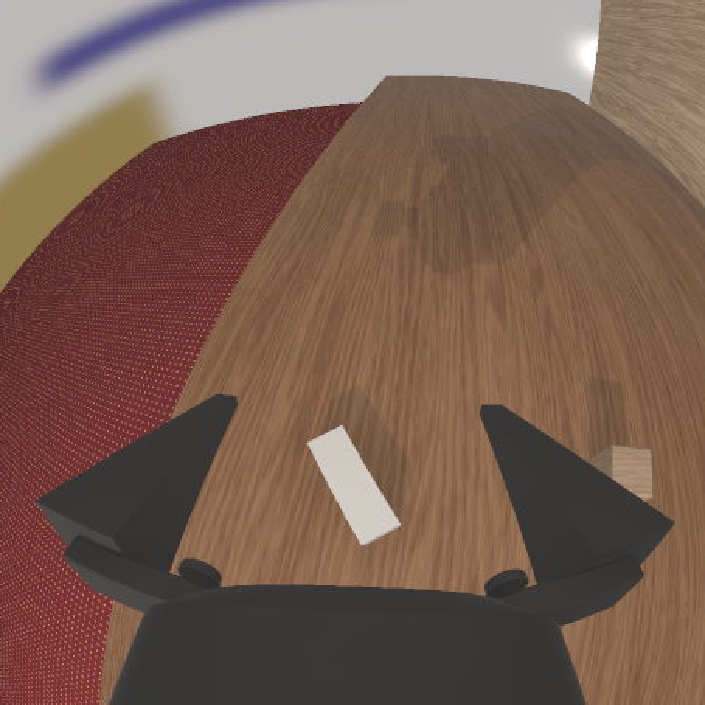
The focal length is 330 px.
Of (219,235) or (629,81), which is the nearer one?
(629,81)

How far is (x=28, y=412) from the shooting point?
3.916 feet

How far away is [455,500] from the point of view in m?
0.16

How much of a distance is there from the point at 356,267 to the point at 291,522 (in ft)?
0.66

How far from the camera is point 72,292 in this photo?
5.714 ft

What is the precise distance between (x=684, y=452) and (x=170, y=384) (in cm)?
141.9

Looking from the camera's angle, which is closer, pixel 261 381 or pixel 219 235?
pixel 261 381

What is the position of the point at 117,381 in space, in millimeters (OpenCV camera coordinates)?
(-1057, 144, 1232)

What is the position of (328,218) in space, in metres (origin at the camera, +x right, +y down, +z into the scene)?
(-0.026, -0.139, 0.325)

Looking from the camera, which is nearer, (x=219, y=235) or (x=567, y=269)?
(x=567, y=269)

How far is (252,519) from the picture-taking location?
16.8cm

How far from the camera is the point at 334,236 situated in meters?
0.30

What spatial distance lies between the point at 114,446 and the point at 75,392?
1.590 feet

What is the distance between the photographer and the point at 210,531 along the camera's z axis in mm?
165

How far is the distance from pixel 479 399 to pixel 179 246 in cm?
205.9

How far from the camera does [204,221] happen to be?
6.224 feet

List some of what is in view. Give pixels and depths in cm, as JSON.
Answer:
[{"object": "block", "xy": [353, 486], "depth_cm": 15.8}, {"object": "cube", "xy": [628, 468], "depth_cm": 12.4}]

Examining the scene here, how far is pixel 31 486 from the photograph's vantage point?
3.110ft
